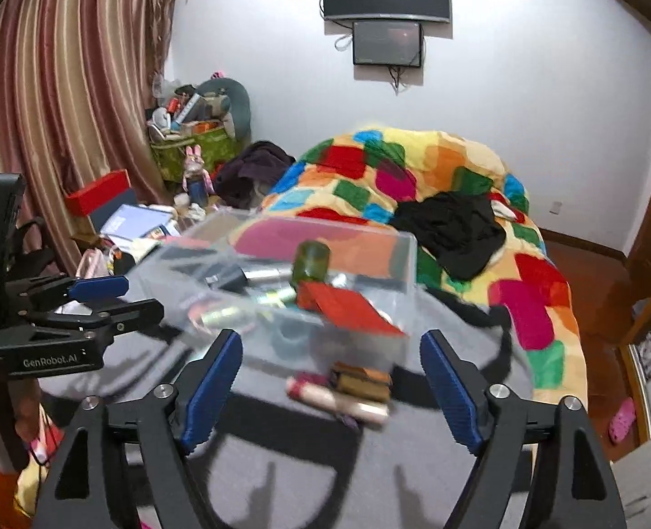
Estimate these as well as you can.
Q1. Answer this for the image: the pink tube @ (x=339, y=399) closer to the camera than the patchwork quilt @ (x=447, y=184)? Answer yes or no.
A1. yes

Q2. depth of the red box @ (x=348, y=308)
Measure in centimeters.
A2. Close to 20.9 centimeters.

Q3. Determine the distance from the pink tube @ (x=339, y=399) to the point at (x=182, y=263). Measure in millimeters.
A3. Just about 228 millimeters.

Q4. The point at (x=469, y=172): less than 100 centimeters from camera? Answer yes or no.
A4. yes

